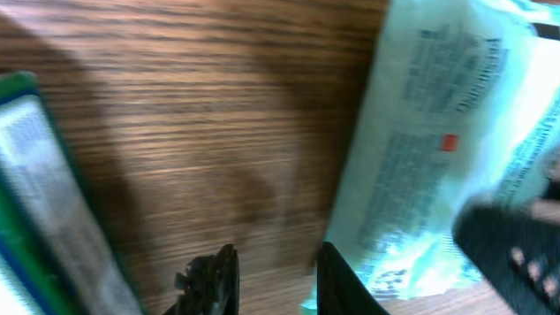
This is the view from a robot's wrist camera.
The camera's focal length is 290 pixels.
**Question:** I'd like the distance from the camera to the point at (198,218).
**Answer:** 9.3 cm

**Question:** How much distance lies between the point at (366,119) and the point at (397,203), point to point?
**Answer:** 2.9 cm

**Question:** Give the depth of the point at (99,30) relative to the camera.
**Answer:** 6.5 cm

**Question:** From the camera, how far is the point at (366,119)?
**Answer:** 8.6 cm

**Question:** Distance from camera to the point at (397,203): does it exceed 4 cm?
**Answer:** yes

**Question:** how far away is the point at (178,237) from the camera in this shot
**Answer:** 9.3 cm

